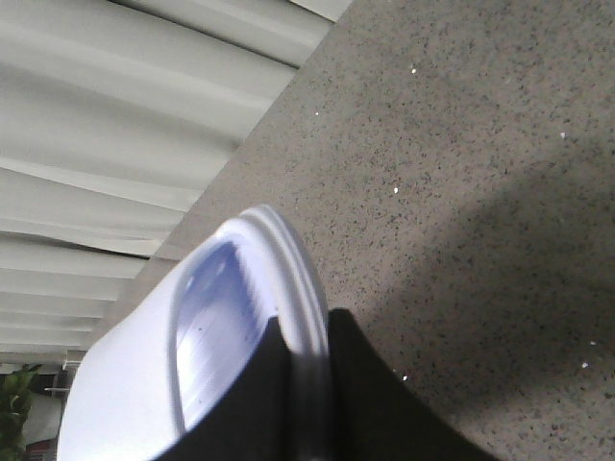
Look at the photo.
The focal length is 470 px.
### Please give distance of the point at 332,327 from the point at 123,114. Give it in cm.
59.0 cm.

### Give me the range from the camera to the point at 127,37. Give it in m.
0.490 m.

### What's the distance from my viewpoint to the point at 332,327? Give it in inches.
4.1 in.

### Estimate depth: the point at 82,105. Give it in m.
0.593 m.

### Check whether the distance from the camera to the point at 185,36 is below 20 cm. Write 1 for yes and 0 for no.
0

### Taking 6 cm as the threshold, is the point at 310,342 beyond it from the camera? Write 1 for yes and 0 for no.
1

